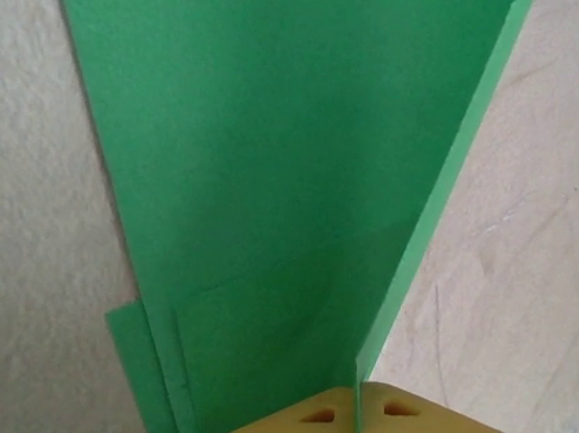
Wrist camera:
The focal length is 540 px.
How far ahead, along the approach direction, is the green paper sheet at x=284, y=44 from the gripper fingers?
Approx. 28 millimetres.
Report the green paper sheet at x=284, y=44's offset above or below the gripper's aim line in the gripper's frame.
Move 57 millimetres up.
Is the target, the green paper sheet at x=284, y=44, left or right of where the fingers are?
The answer is left.
